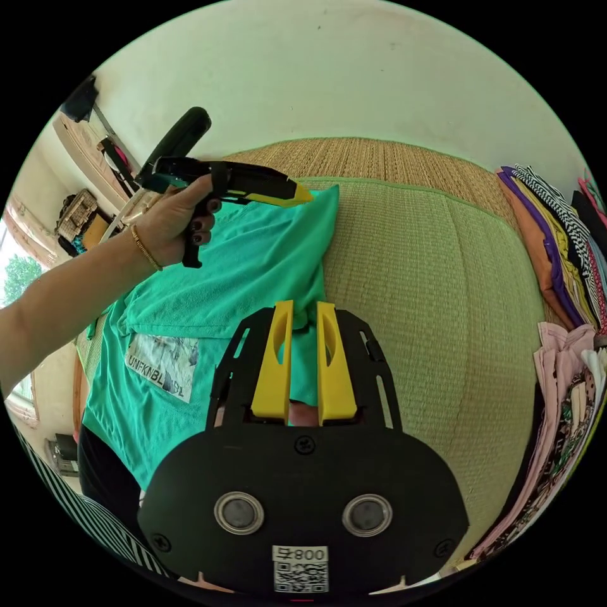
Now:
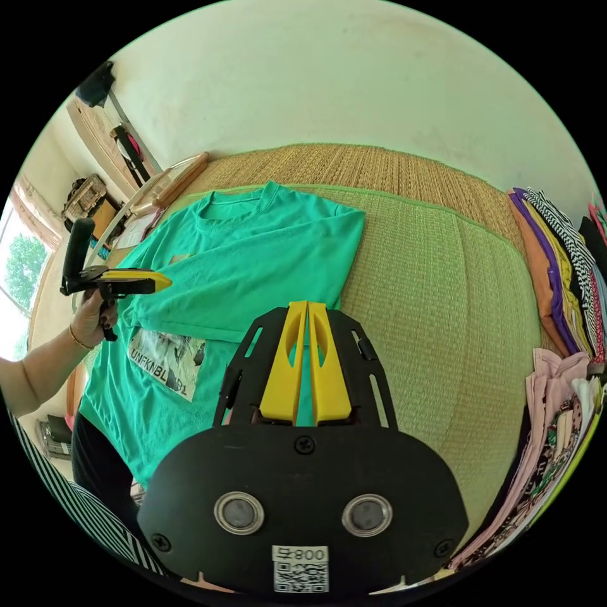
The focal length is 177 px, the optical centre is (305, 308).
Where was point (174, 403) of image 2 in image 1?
[172, 406]
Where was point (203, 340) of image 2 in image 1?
[196, 339]
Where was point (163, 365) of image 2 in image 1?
[160, 369]
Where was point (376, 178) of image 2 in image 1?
[362, 167]
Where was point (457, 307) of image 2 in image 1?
[455, 285]
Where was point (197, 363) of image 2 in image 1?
[192, 363]
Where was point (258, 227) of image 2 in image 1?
[245, 224]
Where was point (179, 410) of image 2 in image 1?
[178, 412]
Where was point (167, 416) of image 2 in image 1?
[166, 420]
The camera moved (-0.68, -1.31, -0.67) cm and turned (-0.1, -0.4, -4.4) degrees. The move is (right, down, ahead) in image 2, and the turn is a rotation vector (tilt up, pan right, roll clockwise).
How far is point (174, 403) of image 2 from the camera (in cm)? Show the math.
Same point in image 1: (172, 406)
Lens distortion: too large to triangulate
Estimated depth ≈ 18.7 cm
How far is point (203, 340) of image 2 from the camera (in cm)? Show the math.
Same point in image 1: (196, 339)
Lens distortion: too large to triangulate
Estimated depth ≈ 21.9 cm
